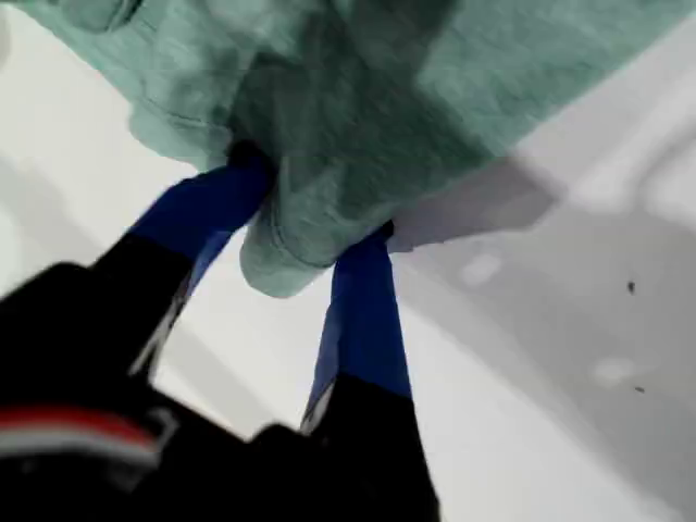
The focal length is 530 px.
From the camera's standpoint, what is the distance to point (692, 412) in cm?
13.6
